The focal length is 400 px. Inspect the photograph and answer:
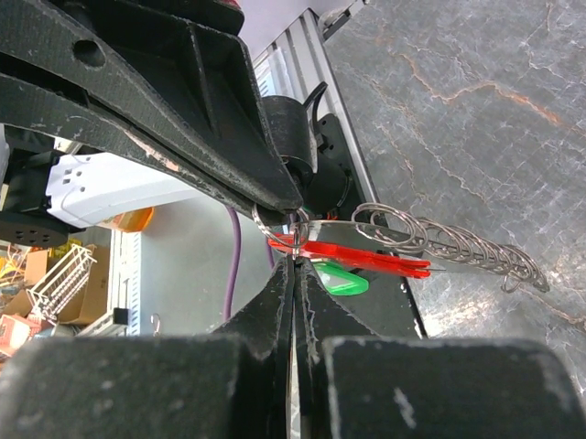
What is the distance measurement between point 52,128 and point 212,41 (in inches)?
2.68

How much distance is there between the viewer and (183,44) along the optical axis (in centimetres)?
15.1

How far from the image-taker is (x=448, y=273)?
13.25 inches

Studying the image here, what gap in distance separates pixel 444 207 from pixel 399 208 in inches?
1.79

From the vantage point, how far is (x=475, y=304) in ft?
1.03

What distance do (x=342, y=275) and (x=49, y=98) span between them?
123 millimetres

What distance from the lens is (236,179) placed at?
0.441 ft

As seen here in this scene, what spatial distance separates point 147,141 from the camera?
0.438ft

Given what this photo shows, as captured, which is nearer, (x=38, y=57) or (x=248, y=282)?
(x=38, y=57)

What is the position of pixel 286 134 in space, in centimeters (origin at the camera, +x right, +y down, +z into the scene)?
(-0.5, -7.1, 33.4)

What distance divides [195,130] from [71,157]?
329mm

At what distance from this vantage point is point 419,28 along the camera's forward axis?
0.43 meters

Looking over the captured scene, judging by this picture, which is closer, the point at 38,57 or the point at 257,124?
the point at 38,57

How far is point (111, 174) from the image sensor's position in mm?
377

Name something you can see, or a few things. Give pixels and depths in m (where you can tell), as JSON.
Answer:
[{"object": "small green-headed metal key", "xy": [340, 279], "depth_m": 0.169}, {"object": "silver wire keyring", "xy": [420, 240]}]

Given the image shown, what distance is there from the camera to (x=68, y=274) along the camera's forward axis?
249.3 cm

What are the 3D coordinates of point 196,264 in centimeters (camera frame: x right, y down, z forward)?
(-14.5, 6.8, 59.7)

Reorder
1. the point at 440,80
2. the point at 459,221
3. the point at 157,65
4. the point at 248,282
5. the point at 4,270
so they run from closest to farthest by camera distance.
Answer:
the point at 157,65
the point at 459,221
the point at 440,80
the point at 248,282
the point at 4,270
